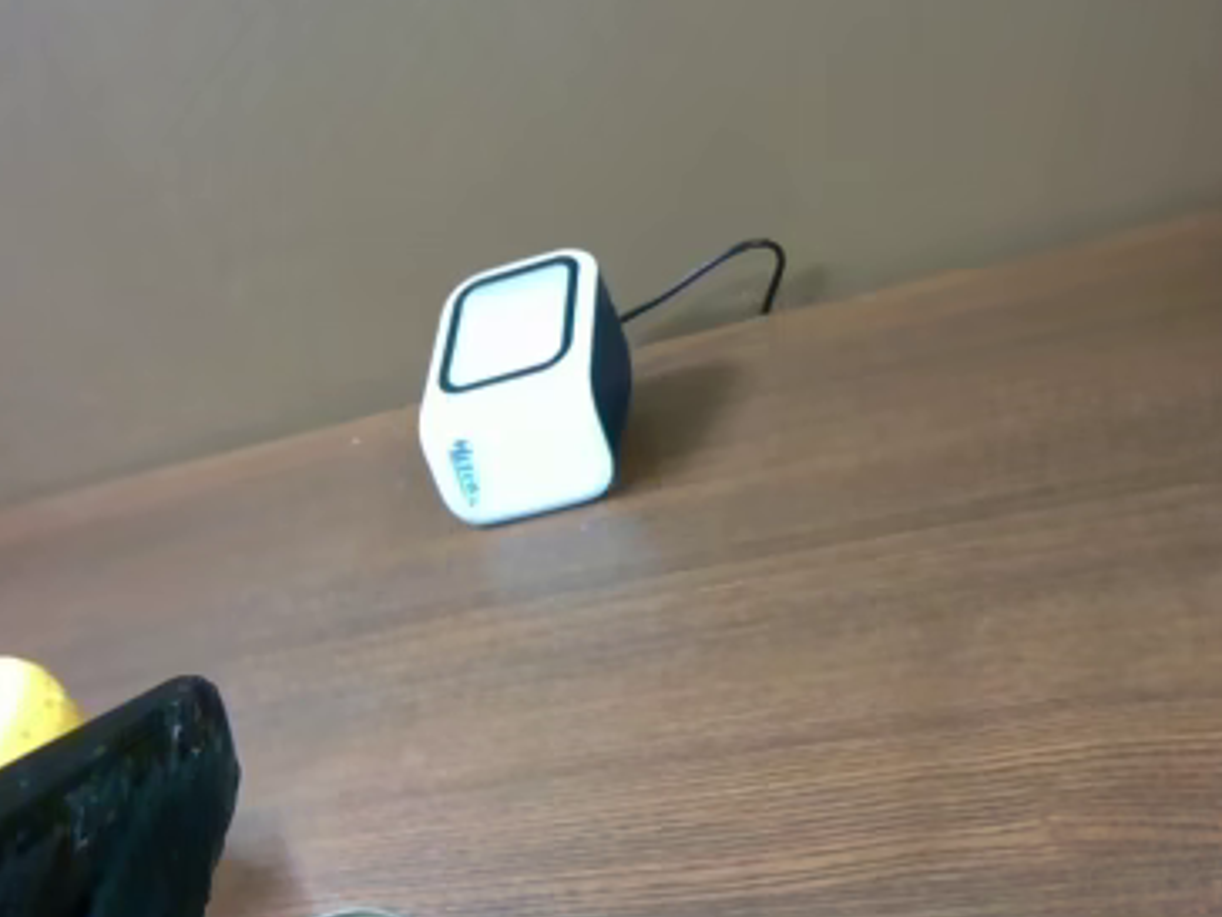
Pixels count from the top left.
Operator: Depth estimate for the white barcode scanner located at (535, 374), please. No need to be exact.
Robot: 51 cm.
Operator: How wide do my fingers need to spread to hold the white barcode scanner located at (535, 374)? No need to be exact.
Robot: 10 cm.
